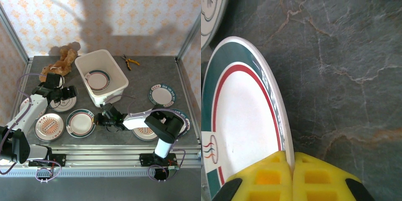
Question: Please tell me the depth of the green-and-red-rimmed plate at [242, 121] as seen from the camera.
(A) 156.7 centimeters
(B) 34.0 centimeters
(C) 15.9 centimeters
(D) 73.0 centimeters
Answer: C

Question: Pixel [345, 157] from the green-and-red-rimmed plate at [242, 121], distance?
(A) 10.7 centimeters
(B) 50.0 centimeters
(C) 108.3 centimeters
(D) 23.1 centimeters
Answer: A

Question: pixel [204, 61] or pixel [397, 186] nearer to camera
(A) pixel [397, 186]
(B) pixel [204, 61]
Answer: A

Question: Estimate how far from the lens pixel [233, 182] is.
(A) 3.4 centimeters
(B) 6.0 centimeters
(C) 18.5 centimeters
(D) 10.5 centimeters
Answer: B

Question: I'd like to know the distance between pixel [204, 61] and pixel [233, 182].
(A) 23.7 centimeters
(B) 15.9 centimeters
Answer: A

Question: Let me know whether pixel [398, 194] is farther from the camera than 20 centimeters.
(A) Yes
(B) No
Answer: B

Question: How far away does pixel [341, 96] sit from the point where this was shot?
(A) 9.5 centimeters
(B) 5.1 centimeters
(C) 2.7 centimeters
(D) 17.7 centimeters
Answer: A

